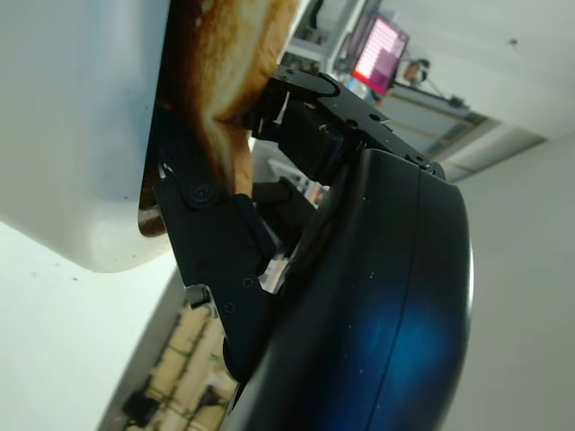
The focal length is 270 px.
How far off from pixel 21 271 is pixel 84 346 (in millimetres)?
211

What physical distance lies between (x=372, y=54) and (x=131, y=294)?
2.027 m

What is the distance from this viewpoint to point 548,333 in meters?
2.186

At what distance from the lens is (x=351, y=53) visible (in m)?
1.678

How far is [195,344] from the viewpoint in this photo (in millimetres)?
2633

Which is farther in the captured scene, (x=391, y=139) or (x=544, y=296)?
(x=544, y=296)

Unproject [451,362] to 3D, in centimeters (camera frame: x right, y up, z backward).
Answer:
(3.4, -3.0, -5.3)

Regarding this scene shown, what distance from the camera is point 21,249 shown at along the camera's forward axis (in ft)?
0.735

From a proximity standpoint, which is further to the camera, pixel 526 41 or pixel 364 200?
pixel 526 41

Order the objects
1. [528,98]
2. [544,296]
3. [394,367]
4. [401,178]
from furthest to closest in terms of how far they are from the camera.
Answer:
[528,98] > [544,296] > [401,178] > [394,367]

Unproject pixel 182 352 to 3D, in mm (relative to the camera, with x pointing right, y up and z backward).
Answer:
(-921, -1374, -2611)

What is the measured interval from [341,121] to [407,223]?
42 mm

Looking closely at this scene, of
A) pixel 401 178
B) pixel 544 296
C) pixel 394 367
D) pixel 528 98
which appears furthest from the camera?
pixel 528 98

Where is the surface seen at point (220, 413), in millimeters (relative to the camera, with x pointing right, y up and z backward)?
(-556, -1970, -2603)

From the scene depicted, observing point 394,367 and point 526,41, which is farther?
point 526,41

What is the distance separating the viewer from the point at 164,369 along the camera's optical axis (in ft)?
8.434

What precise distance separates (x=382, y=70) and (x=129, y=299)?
6.691 ft

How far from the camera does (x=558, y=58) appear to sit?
2566 millimetres

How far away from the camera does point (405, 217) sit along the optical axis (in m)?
0.063

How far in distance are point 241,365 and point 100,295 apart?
38.8 cm

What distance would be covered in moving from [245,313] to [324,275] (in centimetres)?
2.5

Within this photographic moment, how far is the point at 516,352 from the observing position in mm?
2338

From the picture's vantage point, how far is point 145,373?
8.273ft
